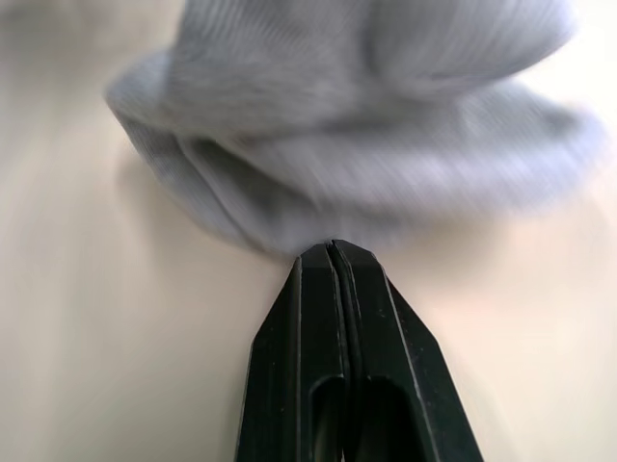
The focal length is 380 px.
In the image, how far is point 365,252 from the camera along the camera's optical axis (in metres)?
0.080

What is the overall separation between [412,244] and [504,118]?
0.037 m

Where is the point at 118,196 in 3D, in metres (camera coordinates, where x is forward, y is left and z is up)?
(0.113, 0.057, 0.009)

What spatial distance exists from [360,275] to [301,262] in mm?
13

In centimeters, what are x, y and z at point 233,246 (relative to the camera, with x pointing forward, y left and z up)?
(9.8, 1.9, -0.5)

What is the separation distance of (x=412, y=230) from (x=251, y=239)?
4.0 cm

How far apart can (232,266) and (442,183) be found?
55mm

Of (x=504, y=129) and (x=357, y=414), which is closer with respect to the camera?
(x=357, y=414)

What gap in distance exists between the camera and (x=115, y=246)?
10.7 cm

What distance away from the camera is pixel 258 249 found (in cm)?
9.5

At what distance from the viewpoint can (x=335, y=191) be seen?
87 mm

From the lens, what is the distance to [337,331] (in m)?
0.062

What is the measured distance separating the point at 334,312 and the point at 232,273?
0.134 ft

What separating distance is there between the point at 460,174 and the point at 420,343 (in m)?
0.041

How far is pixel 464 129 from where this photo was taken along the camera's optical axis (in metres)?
0.087

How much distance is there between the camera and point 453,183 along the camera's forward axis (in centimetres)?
8.5

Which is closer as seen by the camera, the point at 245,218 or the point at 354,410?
the point at 354,410

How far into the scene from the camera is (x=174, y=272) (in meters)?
0.102

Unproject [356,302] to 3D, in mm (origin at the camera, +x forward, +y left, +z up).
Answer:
(66, -8, -13)

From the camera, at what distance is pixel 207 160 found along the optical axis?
9.9 cm
